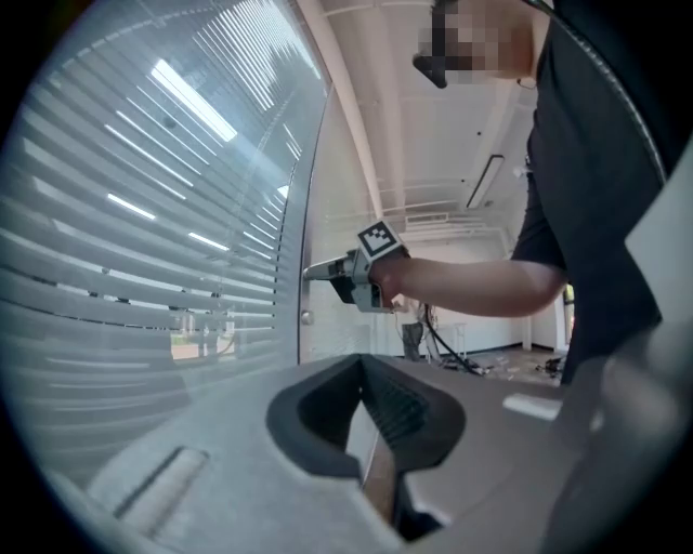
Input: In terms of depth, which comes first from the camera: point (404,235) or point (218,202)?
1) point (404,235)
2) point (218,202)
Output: 2)
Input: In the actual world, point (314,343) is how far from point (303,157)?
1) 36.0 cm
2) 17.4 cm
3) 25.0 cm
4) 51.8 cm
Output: 4)
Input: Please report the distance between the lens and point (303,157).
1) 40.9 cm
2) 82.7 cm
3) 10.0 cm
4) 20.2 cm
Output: 1)
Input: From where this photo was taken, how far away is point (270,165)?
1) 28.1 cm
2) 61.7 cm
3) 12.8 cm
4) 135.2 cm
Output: 1)
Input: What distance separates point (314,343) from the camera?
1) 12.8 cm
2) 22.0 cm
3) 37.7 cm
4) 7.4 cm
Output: 3)
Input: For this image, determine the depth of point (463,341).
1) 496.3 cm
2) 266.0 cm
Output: 2)
